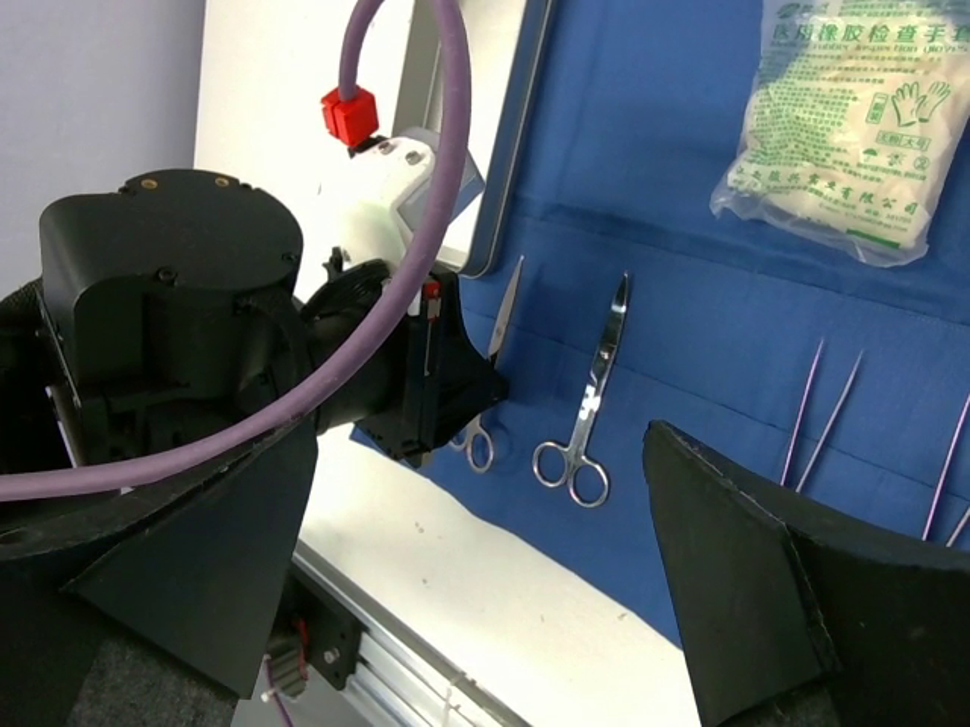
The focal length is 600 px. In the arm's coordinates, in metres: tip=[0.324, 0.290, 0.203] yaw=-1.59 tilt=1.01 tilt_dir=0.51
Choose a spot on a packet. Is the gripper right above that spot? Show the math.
Packet: pixel (849, 129)
Going straight down, the gripper lands at: (728, 382)
Gap right in the image ≈ 0.055 m
Gap up in the image ≈ 0.105 m
Image right, in the arm's axes = (cos(yaw), sin(yaw)) = (cos(-1.59), sin(-1.59)) = (-0.019, -1.000)
Image up, in the arm's axes = (-sin(yaw), cos(yaw)) = (1.000, -0.019)
Move = gap right * image right + gap up * image up = 0.055 * (-0.019, -1.000) + 0.105 * (1.000, -0.019) = (0.104, -0.057) m
New position = tip + move = (0.324, 0.290) + (0.104, -0.057) = (0.428, 0.233) m
Length of the move = sqrt(0.104^2 + (-0.057)^2) = 0.119 m
Lined up (within 0.02 m)? 0.119 >= 0.02, so no
